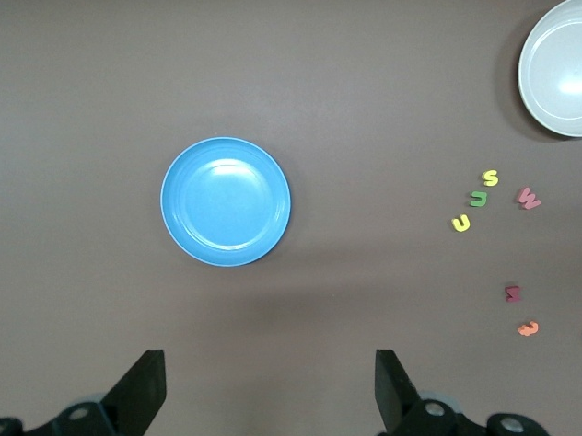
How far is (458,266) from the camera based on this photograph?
579 millimetres

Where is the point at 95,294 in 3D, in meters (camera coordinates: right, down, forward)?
(-0.324, 0.128, 0.588)

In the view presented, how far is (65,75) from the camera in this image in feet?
1.790

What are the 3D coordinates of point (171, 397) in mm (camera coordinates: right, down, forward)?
(-206, 312, 610)

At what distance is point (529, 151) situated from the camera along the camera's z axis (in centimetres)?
55.6

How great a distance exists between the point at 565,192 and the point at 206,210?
57.4cm

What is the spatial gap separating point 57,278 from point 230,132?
0.373 metres

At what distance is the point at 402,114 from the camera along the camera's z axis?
55.0 centimetres

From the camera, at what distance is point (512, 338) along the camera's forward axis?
1.947 ft

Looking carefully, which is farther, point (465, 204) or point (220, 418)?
point (220, 418)

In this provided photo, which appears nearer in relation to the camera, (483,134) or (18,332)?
(483,134)

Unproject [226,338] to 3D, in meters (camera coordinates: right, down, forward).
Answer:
(-0.107, 0.202, 0.596)

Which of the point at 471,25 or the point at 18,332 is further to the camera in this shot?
the point at 18,332

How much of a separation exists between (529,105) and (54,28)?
2.360 ft

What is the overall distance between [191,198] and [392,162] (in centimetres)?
32.1

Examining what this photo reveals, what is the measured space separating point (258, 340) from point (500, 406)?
438 millimetres

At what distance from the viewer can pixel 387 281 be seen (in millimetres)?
582

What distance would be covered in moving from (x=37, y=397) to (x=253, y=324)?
400 millimetres

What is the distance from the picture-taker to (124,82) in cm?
54.6

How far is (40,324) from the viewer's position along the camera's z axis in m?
0.595

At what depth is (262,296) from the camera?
1.924 ft
